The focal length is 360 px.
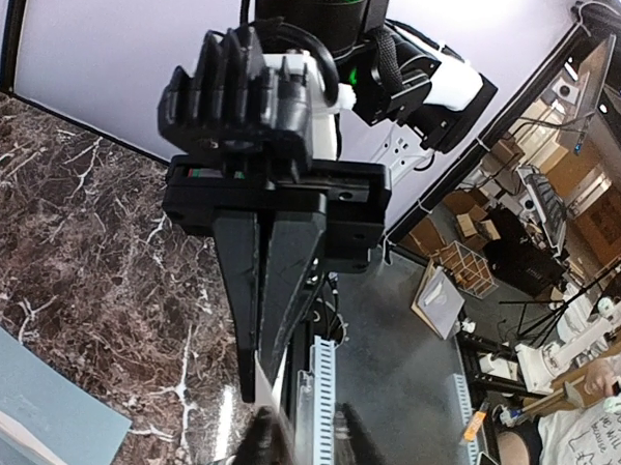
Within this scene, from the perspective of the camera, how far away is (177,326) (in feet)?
1.521

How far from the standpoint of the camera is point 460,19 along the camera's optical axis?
1.714 ft

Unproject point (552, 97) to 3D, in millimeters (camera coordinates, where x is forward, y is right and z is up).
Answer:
(588, 506, 277)

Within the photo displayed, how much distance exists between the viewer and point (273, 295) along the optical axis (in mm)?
138

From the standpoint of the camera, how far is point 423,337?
0.743 meters

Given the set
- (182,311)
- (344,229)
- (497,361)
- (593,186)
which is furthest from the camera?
(593,186)

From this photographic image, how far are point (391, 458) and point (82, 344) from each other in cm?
49.3

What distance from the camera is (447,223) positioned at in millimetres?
3292

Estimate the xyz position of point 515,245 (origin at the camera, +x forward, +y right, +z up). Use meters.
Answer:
(3.073, 1.996, -0.132)

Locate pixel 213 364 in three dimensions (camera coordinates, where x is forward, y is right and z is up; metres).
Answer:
(0.456, -0.133, -0.182)

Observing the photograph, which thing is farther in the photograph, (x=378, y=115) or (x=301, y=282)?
(x=378, y=115)

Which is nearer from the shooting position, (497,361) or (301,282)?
(301,282)

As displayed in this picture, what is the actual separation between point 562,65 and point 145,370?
2.929 feet

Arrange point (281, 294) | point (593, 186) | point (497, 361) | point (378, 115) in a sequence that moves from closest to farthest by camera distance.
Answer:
point (281, 294) < point (378, 115) < point (497, 361) < point (593, 186)

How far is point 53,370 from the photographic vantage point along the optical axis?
322 mm

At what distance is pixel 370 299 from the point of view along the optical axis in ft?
2.380

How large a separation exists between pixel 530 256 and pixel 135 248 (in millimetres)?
3563

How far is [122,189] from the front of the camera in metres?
0.561

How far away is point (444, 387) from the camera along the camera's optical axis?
0.670 meters

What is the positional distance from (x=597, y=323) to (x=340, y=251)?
3.002ft

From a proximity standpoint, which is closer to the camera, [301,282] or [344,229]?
[301,282]

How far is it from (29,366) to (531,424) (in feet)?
3.698

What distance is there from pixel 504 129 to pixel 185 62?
0.651 meters
